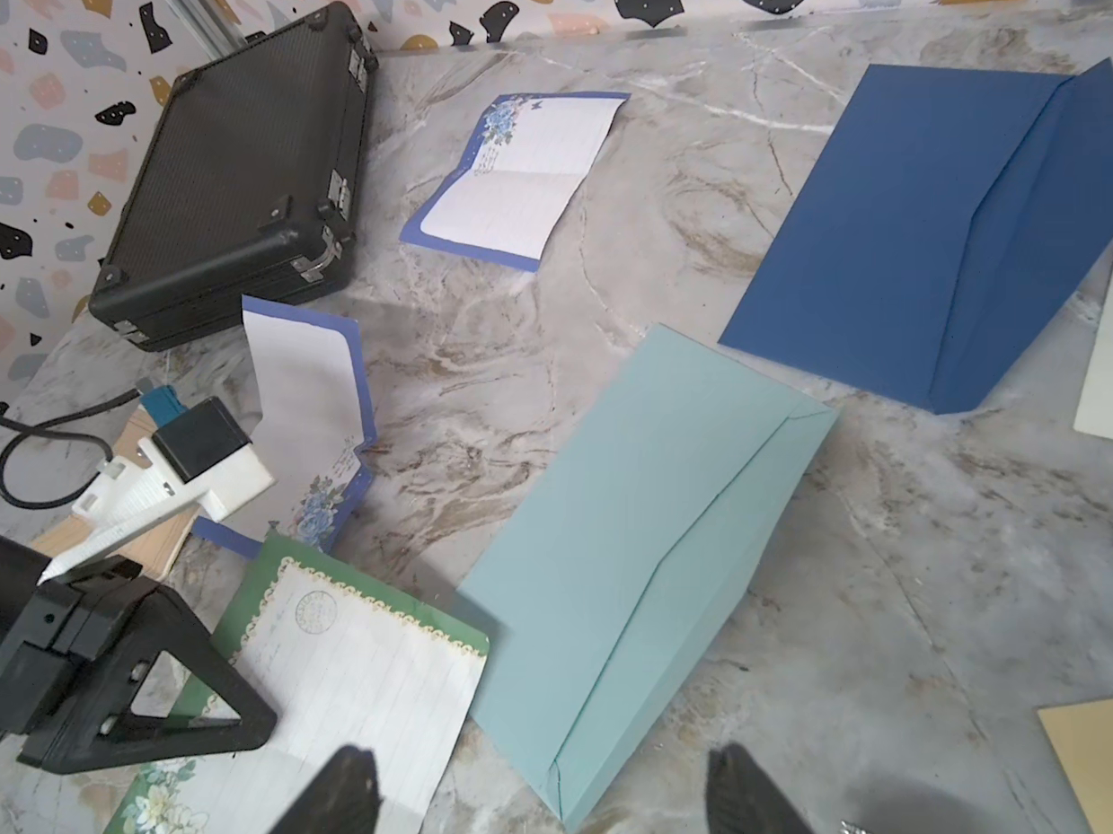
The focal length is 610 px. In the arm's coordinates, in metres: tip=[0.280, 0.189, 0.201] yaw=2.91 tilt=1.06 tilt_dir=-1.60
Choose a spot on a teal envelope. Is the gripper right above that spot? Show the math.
Teal envelope: pixel (600, 594)
Where the gripper would land: (701, 814)
Error right in the image ≈ -0.037 m
Error up in the image ≈ 0.087 m
Image right, in the arm's axes = (cos(yaw), sin(yaw)) = (cos(2.91), sin(2.91)) = (-0.973, 0.230)
Image up, in the arm's axes = (-sin(yaw), cos(yaw)) = (-0.230, -0.973)
Move = error right · image right + error up · image up = -0.037 · (-0.973, 0.230) + 0.087 · (-0.230, -0.973) = (0.016, -0.093) m
Target = tip + move = (0.280, 0.189) + (0.016, -0.093) = (0.296, 0.096) m
Distance to move = √(0.016² + (-0.093)²) = 0.094 m
Lined up (within 0.02 m)? 0.094 ≥ 0.02, so no
